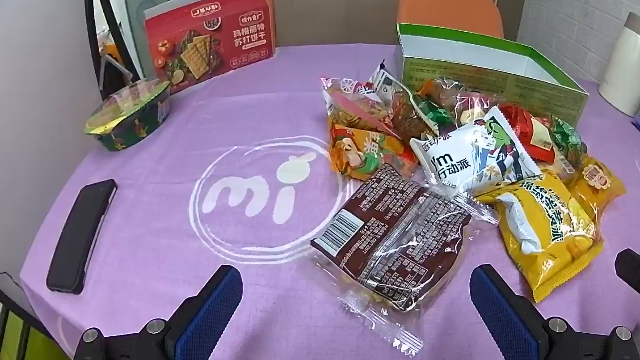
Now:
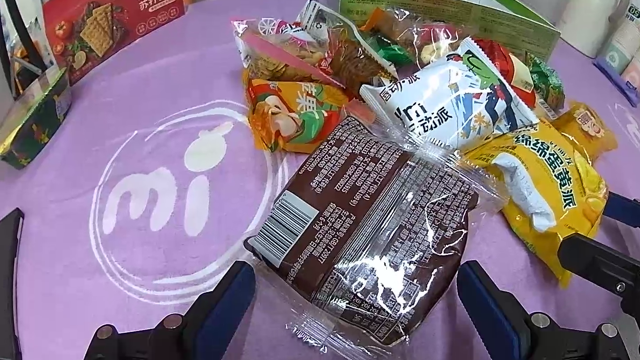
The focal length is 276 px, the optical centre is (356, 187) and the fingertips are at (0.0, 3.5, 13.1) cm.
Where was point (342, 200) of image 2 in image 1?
[379, 216]
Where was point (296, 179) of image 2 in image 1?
[350, 202]
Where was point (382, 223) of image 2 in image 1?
[405, 231]
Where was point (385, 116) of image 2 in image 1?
[424, 161]
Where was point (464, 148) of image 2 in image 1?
[477, 190]
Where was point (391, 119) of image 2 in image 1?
[428, 163]
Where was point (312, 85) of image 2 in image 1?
[377, 134]
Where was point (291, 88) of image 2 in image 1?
[362, 134]
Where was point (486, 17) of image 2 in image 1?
[520, 85]
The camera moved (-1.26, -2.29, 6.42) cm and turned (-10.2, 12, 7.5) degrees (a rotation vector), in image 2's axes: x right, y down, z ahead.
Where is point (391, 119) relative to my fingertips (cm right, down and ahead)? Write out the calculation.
In image 1: (428, 163)
Lens distortion: too large to triangulate
Depth: about 15.3 cm
Right of the camera = (x - centre x) * depth / focal length = (391 - 356) * 15.3 / 276 = 1.9 cm
Down from the camera = (y - centre y) * depth / focal length = (119 - 187) * 15.3 / 276 = -3.8 cm
Offset = (right, down, depth) - fingertips = (1.9, -3.8, 15.3) - (0.0, 3.5, 13.1) = (1.9, -7.3, 2.2) cm
Would the fingertips close on that exact spot? no
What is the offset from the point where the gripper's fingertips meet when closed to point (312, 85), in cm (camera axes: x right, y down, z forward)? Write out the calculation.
In image 1: (377, 134)
Lens distortion: small
Corrected for the turn = (377, 134) rotated by (10.2, -12, -7.5) degrees = (308, 81)
Disparity in x = 308 - 312 = -4 px, too small to triangulate
Depth: about 17.3 cm
Right of the camera: about -2.9 cm
Down from the camera: about -6.8 cm
Offset = (right, down, depth) - fingertips = (-2.9, -6.8, 17.3) - (0.0, 3.5, 13.1) = (-2.9, -10.3, 4.2) cm
Would the fingertips close on that exact spot? no
